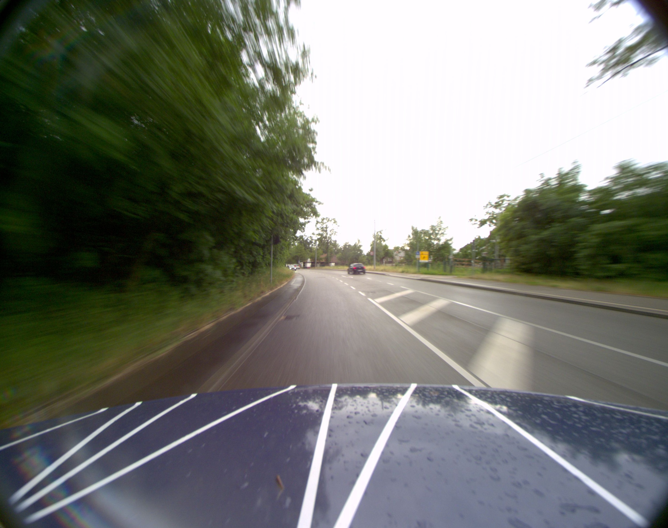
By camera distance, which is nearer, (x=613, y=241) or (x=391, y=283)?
(x=613, y=241)

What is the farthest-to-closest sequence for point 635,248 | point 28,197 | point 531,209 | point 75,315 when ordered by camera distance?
point 531,209
point 635,248
point 75,315
point 28,197

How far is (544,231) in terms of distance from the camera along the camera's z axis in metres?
14.2

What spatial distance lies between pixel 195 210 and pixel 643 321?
11.9 m

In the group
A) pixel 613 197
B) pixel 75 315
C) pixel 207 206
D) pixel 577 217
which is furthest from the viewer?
pixel 577 217

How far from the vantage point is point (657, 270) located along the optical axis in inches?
402

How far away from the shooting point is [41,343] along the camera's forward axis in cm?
359

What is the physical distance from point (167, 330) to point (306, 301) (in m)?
6.73

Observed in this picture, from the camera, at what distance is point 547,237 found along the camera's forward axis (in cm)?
1302

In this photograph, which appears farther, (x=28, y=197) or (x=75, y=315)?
(x=75, y=315)

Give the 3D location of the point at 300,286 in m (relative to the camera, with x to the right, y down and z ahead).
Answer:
(-2.48, 1.42, 16.79)

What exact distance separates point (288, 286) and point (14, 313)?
42.0 feet

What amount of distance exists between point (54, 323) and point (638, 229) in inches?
742

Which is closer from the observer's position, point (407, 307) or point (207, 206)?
point (207, 206)

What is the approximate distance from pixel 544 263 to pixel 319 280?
17.0 m

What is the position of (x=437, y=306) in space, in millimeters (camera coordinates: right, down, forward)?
(3631, 1425, 8305)

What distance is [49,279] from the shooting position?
545cm

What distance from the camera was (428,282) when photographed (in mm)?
16972

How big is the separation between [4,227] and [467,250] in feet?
224

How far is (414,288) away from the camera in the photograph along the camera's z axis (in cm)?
1406

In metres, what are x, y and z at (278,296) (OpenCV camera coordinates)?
(-2.77, 1.45, 11.46)

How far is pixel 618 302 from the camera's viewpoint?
25.6ft

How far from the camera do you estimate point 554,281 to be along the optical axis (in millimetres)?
13214
